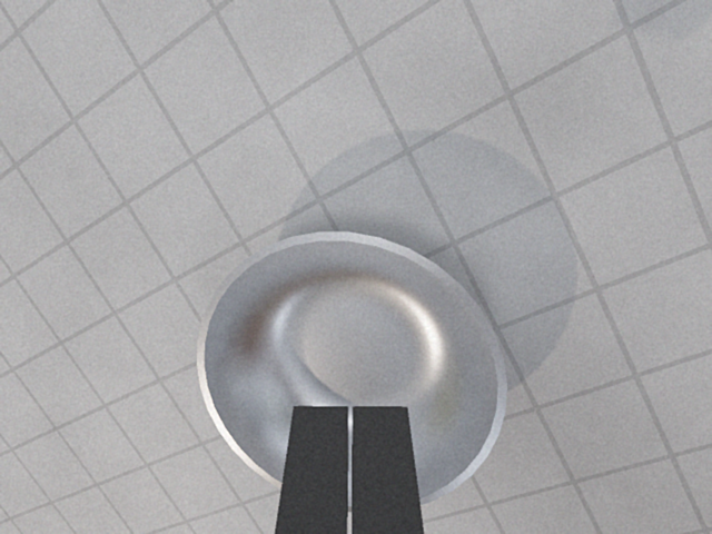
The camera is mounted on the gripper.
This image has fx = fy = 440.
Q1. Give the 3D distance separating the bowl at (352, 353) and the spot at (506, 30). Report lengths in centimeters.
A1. Approx. 13.3 centimeters.

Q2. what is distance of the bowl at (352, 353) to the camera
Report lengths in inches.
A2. Approx. 7.4 inches.

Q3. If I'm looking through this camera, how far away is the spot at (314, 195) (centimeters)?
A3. Approx. 17.5 centimeters.

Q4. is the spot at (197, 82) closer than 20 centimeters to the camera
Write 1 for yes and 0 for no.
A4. 1

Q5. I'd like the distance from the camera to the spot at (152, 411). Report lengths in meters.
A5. Approx. 0.224 meters.

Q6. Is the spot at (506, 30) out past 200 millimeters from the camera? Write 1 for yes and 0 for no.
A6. 0

